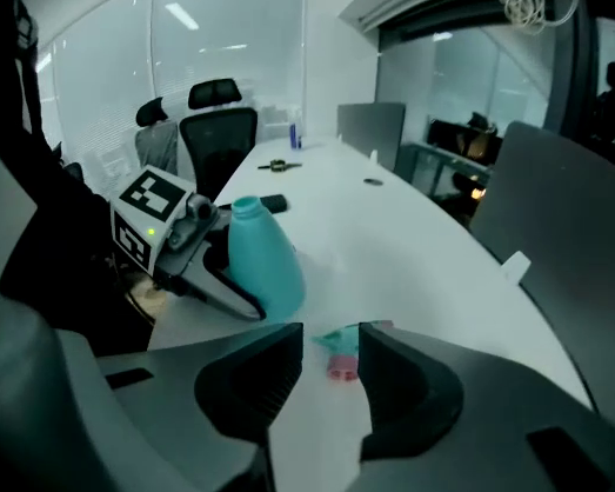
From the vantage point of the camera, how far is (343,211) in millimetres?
395

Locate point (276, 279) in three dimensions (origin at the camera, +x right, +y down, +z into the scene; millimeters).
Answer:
(-31, 33, 177)

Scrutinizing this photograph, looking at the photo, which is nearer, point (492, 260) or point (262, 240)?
point (262, 240)

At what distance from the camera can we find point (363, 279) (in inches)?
9.80

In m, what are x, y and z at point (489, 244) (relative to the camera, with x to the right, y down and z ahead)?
(0.349, 0.001, 0.242)

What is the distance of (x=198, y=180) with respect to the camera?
1.115 meters

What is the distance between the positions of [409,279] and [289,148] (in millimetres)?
970

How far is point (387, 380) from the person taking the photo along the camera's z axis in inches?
2.49

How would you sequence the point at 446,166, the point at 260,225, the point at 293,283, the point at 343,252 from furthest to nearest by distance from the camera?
the point at 446,166 > the point at 343,252 > the point at 293,283 > the point at 260,225

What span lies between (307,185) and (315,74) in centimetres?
124.0

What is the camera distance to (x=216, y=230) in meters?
0.198

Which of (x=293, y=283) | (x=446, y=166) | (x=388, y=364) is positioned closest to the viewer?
(x=388, y=364)

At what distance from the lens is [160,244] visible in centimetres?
14.3

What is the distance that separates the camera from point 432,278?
0.235 m

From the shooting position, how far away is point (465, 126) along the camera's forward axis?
780 mm

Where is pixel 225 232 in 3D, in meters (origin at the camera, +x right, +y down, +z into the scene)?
(-0.099, -0.015, 0.206)

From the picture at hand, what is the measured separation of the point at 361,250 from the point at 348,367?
0.627 feet

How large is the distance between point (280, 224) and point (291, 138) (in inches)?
27.84

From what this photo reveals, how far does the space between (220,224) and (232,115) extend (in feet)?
3.988

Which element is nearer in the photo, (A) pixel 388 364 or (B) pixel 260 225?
(A) pixel 388 364

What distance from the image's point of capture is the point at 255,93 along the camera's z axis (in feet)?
3.562

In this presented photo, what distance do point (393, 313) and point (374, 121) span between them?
0.732 meters

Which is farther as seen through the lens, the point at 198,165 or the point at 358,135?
the point at 198,165
